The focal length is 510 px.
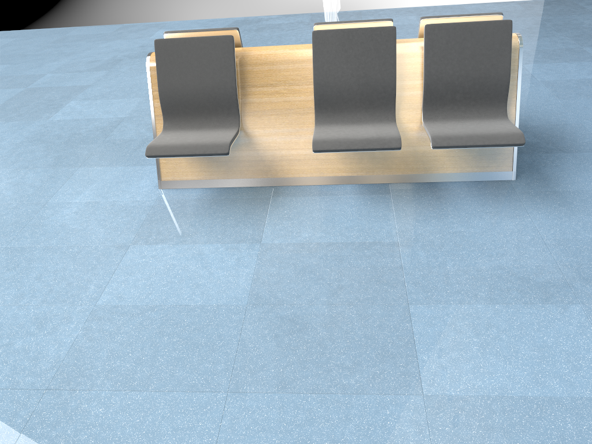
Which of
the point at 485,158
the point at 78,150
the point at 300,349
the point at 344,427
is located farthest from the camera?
the point at 78,150

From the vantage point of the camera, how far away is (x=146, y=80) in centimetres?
546

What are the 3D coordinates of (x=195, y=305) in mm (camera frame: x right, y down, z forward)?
(-473, 392, 2405)

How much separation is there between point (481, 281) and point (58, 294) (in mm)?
2060

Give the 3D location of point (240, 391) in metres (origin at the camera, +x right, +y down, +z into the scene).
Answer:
(-0.21, 0.65, 1.97)

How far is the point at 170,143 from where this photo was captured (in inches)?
118

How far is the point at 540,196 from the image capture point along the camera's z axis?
300 centimetres

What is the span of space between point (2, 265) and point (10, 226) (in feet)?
1.40

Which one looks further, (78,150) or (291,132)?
(78,150)

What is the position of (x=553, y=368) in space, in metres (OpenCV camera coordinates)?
(0.99, 0.56, 1.96)

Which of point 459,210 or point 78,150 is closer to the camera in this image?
point 459,210

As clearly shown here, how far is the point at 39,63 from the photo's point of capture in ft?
20.9

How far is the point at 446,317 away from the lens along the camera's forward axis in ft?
7.31

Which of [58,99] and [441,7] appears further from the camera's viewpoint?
[441,7]

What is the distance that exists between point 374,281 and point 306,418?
0.82 meters

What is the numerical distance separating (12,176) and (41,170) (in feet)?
0.65

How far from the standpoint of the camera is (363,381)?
1.97 meters

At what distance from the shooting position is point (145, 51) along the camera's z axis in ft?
21.4

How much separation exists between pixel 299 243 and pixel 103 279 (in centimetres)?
103

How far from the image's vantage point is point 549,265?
247 centimetres

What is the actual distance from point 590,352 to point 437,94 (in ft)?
5.47

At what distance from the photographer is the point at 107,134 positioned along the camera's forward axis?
4264mm

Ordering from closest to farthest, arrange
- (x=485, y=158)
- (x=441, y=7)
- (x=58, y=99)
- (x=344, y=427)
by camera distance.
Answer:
(x=344, y=427) < (x=485, y=158) < (x=58, y=99) < (x=441, y=7)
